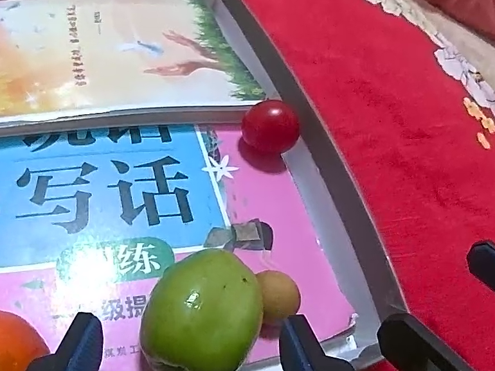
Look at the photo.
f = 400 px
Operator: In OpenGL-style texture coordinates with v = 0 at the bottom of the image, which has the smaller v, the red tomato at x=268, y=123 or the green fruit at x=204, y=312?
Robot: the green fruit
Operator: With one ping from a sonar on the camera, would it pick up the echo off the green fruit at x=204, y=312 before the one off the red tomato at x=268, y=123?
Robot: yes
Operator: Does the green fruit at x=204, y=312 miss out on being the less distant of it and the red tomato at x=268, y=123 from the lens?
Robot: no
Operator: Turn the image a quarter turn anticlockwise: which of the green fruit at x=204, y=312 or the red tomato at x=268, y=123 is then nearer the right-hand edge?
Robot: the green fruit
